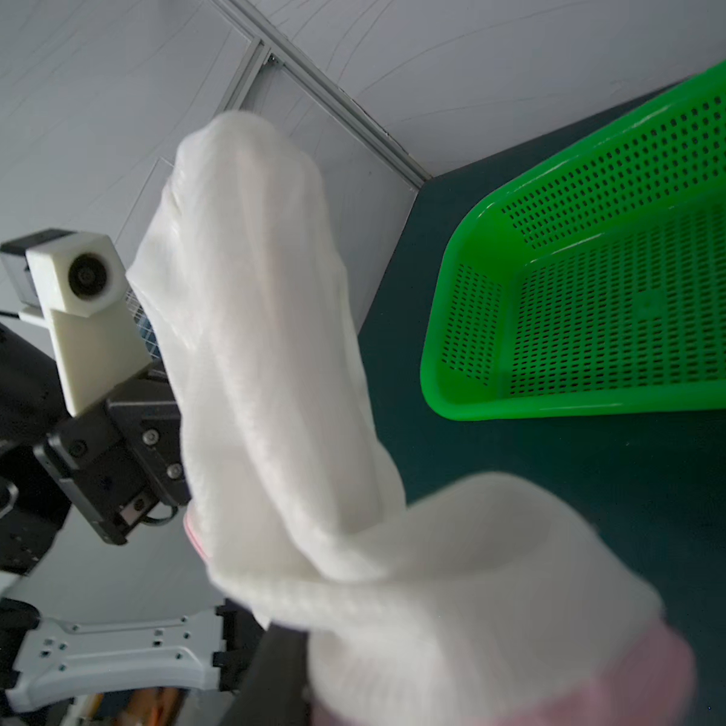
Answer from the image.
In this picture, how far from the camera is the green perforated basket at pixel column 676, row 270? No need to be exact. Tell me briefly.

About 15 inches.

Sideways, where's the green perforated basket compared to the fingertips? No need to be exact. Tell me briefly.

Just about 12 inches to the right.

